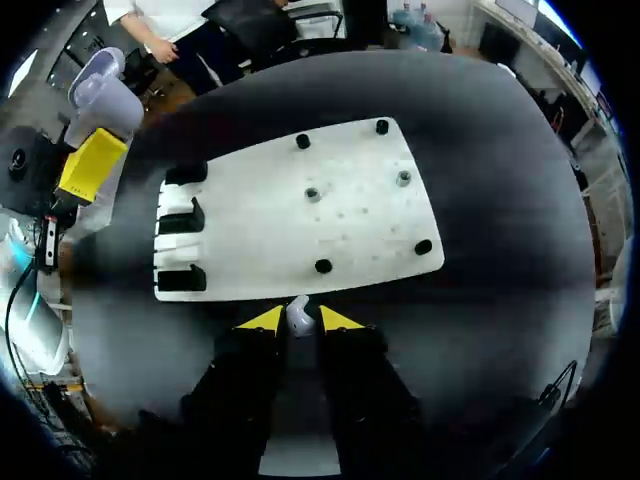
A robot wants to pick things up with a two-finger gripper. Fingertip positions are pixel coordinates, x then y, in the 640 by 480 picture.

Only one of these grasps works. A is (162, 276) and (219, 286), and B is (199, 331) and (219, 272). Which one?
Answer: A

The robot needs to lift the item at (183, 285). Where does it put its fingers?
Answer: [[186, 261], [189, 302]]

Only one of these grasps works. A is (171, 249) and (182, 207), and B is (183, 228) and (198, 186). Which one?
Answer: A

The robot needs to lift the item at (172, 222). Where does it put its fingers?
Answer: [[188, 244], [190, 207]]

